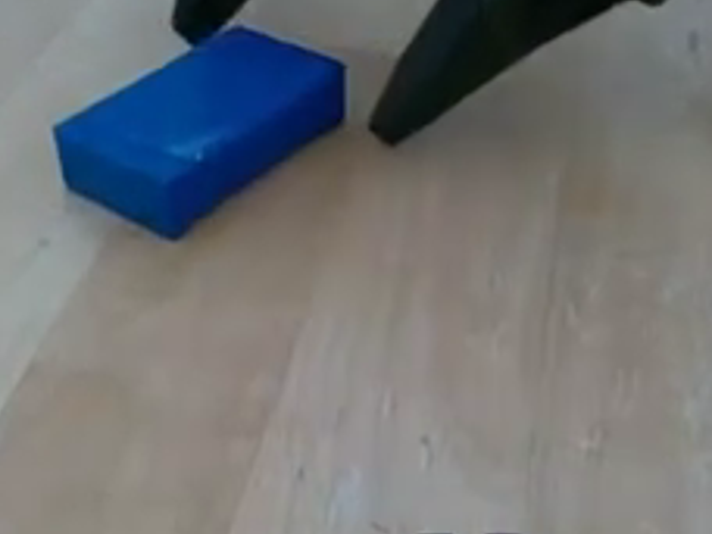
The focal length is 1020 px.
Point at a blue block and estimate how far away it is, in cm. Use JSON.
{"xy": [179, 142], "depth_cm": 21.3}
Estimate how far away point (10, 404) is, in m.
0.180
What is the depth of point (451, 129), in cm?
24.9
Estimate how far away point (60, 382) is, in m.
0.184
